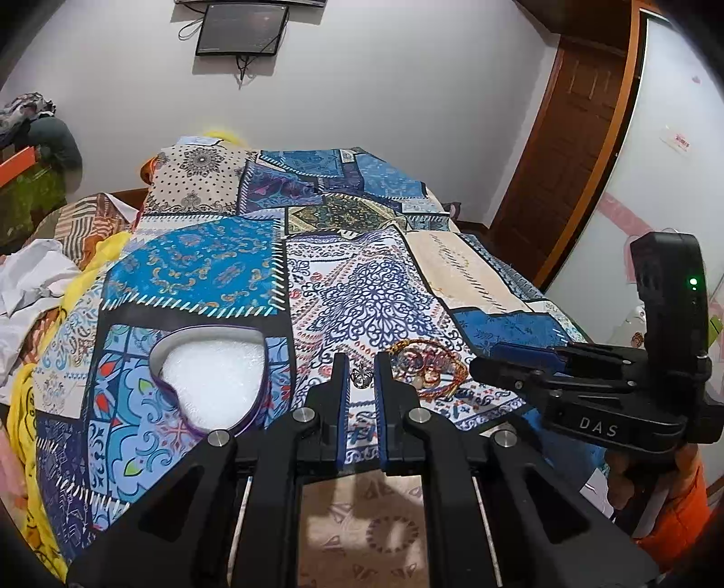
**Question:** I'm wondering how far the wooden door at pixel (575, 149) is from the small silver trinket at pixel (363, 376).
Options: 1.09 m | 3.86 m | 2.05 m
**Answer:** 2.05 m

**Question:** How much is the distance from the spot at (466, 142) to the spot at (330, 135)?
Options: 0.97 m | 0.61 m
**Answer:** 0.97 m

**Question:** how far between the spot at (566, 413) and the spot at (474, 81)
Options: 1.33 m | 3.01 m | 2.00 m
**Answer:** 2.00 m

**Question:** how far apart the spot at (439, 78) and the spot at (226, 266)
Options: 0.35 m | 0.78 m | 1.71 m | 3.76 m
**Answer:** 1.71 m

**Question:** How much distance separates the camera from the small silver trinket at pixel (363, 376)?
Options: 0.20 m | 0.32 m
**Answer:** 0.20 m

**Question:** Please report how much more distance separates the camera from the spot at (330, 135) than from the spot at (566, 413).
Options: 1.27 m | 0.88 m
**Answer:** 1.27 m

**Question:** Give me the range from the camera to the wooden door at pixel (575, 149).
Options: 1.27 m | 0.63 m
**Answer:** 1.27 m

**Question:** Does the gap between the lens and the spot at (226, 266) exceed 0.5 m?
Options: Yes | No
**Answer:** No

